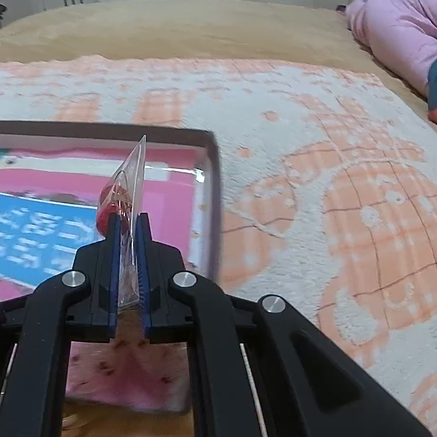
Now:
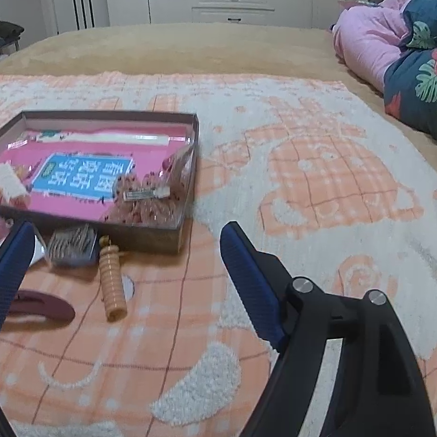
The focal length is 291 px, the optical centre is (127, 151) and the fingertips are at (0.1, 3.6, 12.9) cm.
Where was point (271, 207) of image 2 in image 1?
[334, 312]
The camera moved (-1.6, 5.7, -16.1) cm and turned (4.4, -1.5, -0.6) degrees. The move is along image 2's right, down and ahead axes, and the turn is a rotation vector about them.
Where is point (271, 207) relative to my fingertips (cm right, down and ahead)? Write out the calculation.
In image 1: (334, 312)
Lens distortion: too large to triangulate
Depth ≈ 28.2 cm
Right of the camera ≈ 15.6 cm
Down from the camera ≈ 6.1 cm
From the fingertips = (right, down, depth) − fingertips = (15.6, 6.1, 28.2) − (0.1, 3.6, 12.9) = (15.5, 2.5, 15.3) cm
If I closed now, would that point be between the fingertips? no
